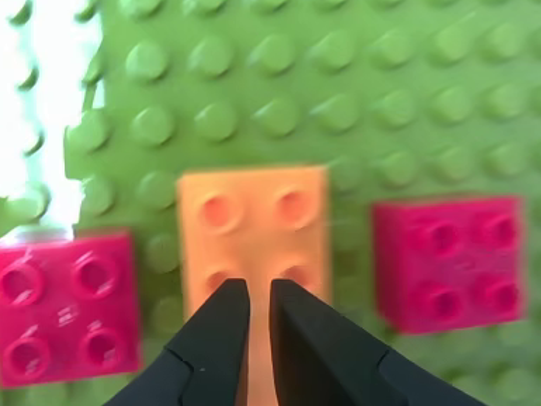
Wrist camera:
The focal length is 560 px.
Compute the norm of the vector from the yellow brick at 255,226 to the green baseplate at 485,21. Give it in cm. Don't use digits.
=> Ten centimetres
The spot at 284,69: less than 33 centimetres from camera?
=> Yes
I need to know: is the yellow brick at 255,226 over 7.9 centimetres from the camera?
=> Yes
